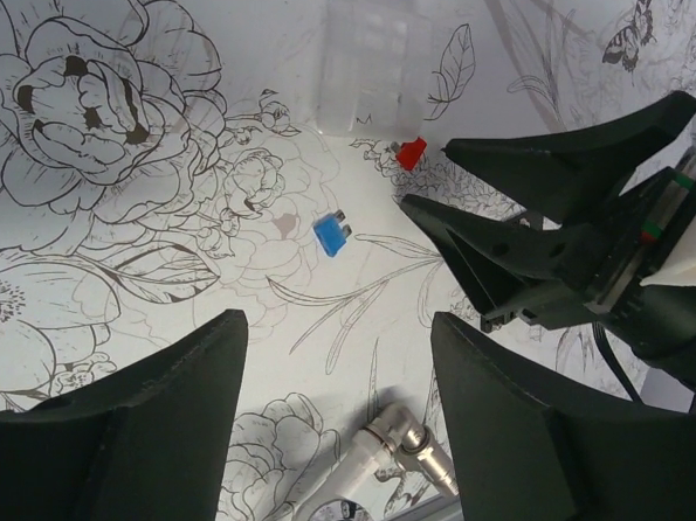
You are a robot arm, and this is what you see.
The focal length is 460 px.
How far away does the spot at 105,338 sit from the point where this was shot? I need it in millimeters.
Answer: 186 millimeters
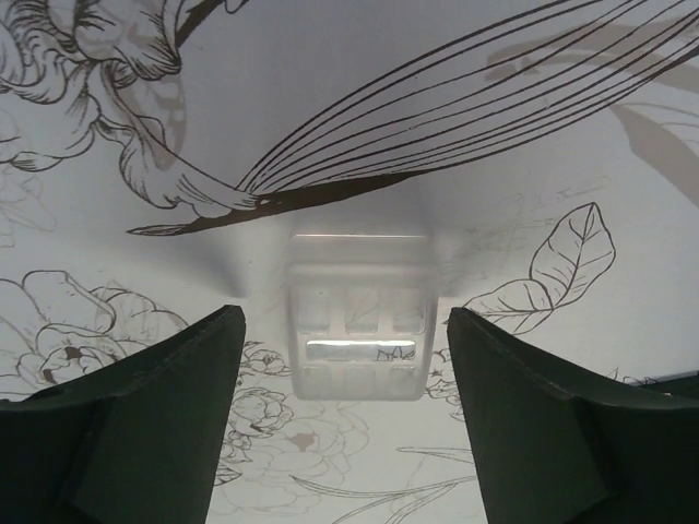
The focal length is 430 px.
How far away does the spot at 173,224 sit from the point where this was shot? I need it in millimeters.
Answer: 144 millimeters
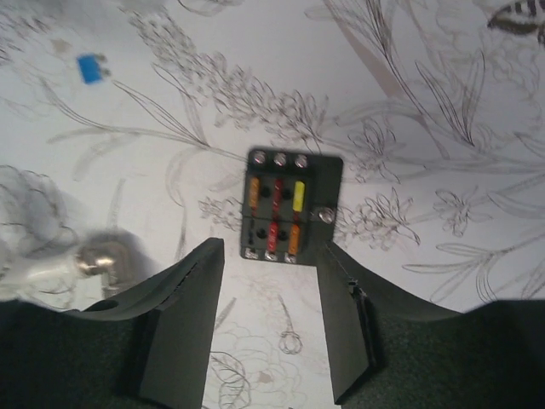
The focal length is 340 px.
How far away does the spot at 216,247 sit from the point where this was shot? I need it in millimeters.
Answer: 130 millimeters
